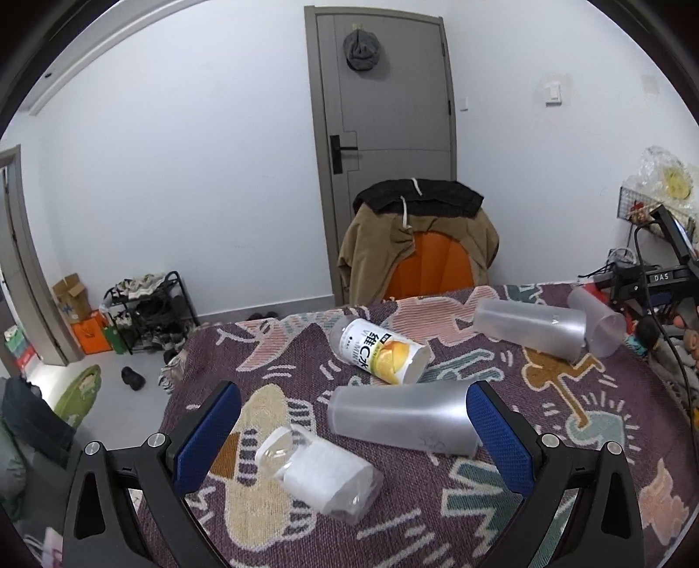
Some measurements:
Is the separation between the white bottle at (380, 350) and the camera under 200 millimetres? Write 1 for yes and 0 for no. 0
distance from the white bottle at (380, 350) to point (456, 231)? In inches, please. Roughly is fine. Looks like 31 inches.
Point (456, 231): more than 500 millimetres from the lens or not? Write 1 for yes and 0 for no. 1
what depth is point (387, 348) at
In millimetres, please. Point (387, 348) sits about 321 millimetres away.
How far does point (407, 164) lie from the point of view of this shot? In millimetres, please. About 1479 millimetres.
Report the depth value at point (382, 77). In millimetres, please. Approximately 1155 millimetres.
